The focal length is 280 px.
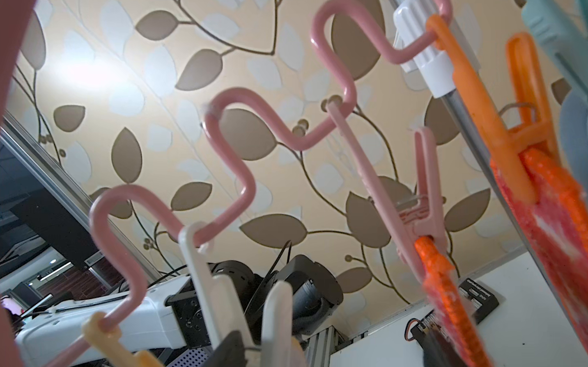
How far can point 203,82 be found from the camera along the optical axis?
1.886ft

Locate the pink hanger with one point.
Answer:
(253, 102)

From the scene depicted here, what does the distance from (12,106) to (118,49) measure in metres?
0.301

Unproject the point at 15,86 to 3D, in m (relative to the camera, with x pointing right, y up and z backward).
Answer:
(-0.582, 0.190, -0.679)

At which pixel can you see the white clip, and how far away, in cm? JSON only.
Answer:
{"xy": [271, 334], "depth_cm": 10.2}

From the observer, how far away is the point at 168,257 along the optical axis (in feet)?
2.409

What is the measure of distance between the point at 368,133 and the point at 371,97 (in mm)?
61

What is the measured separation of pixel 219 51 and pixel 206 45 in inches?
1.00

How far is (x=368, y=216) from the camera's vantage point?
572 mm

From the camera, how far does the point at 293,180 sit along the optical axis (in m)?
0.590

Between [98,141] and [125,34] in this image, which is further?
[98,141]

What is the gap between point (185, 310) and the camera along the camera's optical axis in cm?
31.4

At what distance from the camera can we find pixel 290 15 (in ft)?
1.643

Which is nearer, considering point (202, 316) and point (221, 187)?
point (202, 316)

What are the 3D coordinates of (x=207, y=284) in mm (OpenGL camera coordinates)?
(-31, -35, -105)

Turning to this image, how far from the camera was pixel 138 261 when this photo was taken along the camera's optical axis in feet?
2.430

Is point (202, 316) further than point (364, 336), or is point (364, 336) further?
point (364, 336)

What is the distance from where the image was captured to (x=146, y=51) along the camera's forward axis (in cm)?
58.4

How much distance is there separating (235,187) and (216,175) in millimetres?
47
